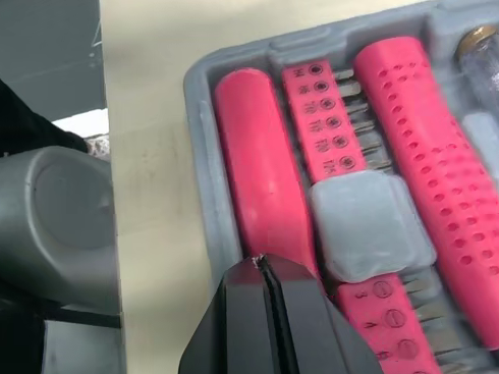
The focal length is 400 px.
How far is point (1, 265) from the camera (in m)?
0.228
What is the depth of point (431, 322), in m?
0.104
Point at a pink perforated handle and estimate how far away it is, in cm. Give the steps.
Position in the image: (482, 258)
Opposite edges: (418, 209), (488, 176)
Apparent span = sqrt((488 - 418)^2 + (209 - 176)^2) = 77 px
Physical span: about 2.2 cm
Depth = focal length * physical span / apparent span = 400 * 2.2 / 77 = 11.4 cm
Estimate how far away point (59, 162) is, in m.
0.248
